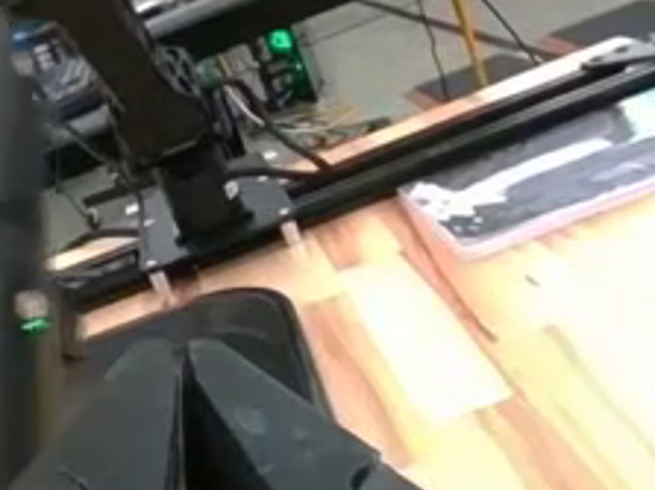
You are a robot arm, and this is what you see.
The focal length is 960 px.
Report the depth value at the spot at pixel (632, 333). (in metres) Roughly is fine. It's roughly 0.48 m from the lens.
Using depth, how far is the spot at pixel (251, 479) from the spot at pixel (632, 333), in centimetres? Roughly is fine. Roughly 43 cm.
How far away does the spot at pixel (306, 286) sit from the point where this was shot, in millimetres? 644 mm or so.
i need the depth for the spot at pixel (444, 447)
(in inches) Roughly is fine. Approximately 17 in.
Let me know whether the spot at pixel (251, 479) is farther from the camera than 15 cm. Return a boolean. false
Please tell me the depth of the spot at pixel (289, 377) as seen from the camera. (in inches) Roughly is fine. Close to 21 in.
